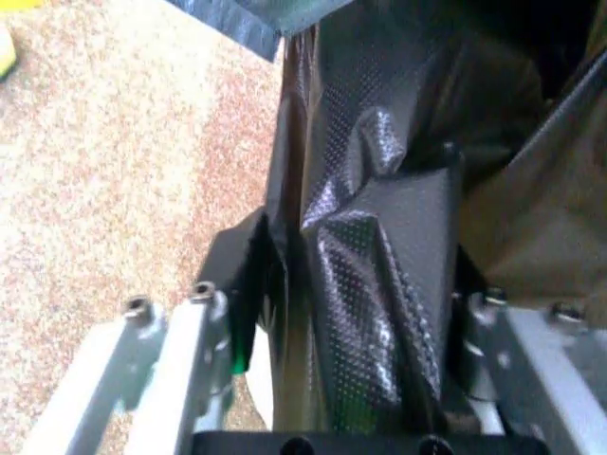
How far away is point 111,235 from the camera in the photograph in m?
0.30

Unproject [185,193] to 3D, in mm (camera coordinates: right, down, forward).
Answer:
(-126, -29, 332)

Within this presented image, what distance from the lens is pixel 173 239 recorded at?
31.5 centimetres

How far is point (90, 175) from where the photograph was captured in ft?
1.00

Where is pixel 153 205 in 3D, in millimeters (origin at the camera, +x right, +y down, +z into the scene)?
(-155, -19, 318)

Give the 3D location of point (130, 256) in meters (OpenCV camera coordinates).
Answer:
(-0.167, 0.020, 0.298)

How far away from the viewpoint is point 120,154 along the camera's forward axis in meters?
0.32

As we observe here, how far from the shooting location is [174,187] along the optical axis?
12.97 inches

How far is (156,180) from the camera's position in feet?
1.07

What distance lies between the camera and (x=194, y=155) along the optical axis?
13.66 inches

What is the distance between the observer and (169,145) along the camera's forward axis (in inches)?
13.38

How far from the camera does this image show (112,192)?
308 millimetres

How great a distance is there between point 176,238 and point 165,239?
11mm
